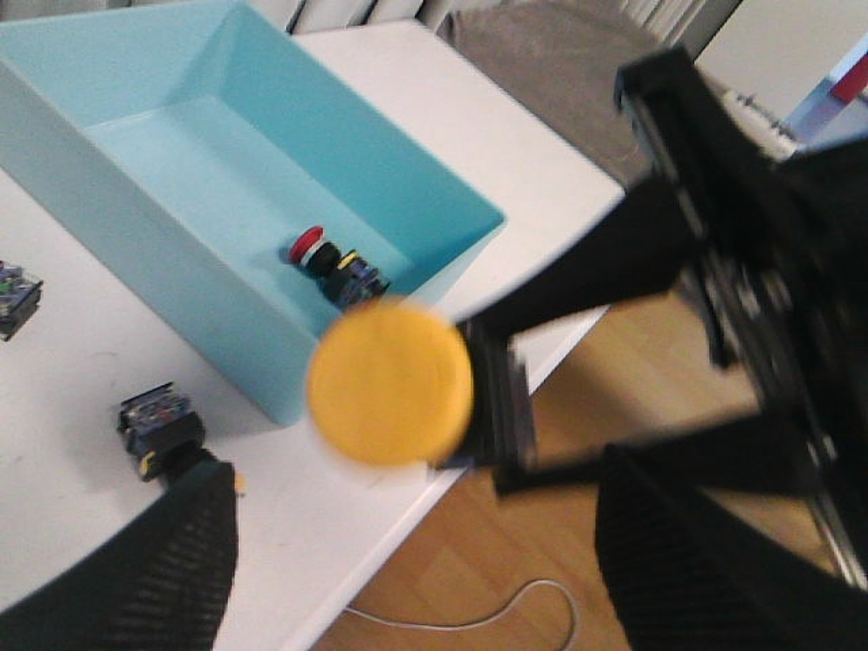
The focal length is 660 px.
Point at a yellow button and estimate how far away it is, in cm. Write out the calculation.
Pixel: (389, 379)
Opposite edges: (308, 382), (471, 382)
Apparent size = 471 - 308 = 163 px
Actual size ≈ 3.4 cm
Distance from the camera = focal length × actual size / apparent size = 660 × 3.4 / 163 = 13.8 cm
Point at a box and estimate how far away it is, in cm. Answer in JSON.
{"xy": [182, 136], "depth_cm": 57.6}
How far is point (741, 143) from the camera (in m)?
0.169
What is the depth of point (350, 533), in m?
0.412
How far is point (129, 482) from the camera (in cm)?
37.5
